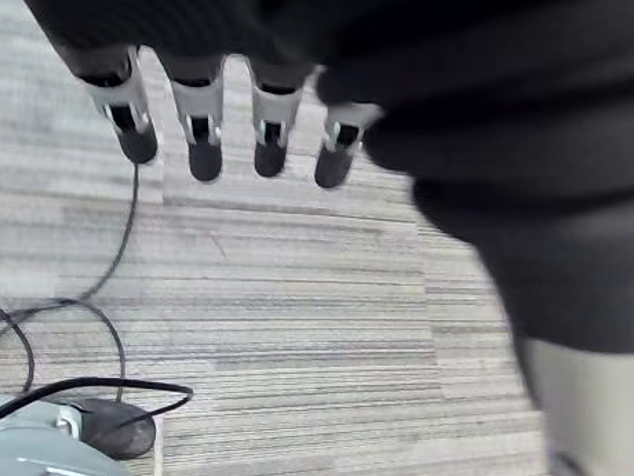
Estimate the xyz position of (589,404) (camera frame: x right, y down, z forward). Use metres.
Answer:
(0.050, 0.031, 0.082)

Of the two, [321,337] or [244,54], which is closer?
[244,54]

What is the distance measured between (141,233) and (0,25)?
38.3 cm

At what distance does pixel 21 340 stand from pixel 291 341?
36.5 cm

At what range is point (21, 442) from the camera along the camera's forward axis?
0.682 feet

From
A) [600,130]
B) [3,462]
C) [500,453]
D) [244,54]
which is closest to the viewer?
[600,130]

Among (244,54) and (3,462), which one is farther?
(3,462)

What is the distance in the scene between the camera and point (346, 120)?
0.14 metres

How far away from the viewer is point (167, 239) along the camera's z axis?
0.61 meters

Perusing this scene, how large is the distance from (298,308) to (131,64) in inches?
22.18

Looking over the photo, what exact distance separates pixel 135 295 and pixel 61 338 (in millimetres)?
105

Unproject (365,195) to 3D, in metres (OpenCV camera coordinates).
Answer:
(0.085, -0.077, 0.746)

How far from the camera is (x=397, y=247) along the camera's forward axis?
74.5cm

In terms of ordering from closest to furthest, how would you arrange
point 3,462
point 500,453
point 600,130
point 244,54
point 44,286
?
point 600,130, point 244,54, point 3,462, point 44,286, point 500,453

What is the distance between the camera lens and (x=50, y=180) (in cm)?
56.3

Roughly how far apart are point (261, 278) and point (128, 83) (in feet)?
1.74

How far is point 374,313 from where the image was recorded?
2.307ft

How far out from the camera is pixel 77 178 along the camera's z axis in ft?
1.89

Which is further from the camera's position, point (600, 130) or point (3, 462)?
point (3, 462)

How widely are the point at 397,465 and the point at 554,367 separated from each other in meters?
0.67

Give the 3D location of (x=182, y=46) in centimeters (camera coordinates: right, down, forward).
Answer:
(-2.9, -4.1, 8.5)

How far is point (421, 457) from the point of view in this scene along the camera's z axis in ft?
2.23

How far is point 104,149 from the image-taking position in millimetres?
598
